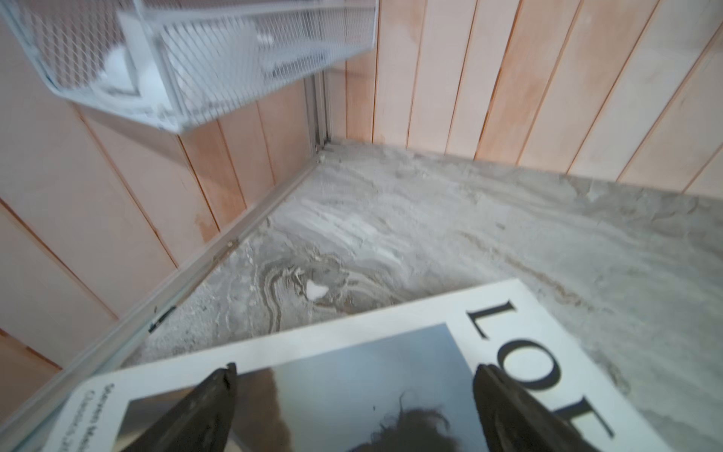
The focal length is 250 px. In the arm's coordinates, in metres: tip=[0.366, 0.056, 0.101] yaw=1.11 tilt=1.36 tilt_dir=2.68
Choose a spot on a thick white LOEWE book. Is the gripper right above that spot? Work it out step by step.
Thick white LOEWE book: pixel (335, 383)
Going straight down, the gripper lands at: (356, 412)
Error right in the picture: about -0.011 m
Error up in the picture: about 0.013 m
Picture right, in the arm's axes = (cos(yaw), sin(yaw)) = (cos(1.11), sin(1.11)) = (0.445, 0.896)
Picture up, in the arm's axes = (-sin(yaw), cos(yaw)) = (-0.896, 0.445)
Move = error right * picture right + error up * picture up = -0.011 * (0.445, 0.896) + 0.013 * (-0.896, 0.445) = (-0.017, -0.004) m
New position = tip + move = (0.366, 0.056) + (-0.017, -0.004) = (0.349, 0.052) m
Length of the move = sqrt((-0.017)^2 + (-0.004)^2) = 0.017 m
Lined up (within 0.02 m)? 0.017 < 0.02, so yes
